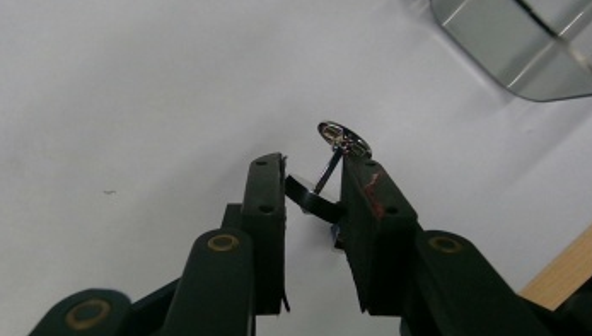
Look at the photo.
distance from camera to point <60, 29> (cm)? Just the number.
15.1
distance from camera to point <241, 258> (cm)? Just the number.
6.6
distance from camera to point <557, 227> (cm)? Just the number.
16.2
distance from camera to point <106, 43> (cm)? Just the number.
15.2
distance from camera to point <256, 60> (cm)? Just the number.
15.4
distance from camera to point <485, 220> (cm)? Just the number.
16.1
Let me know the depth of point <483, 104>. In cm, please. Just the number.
15.8
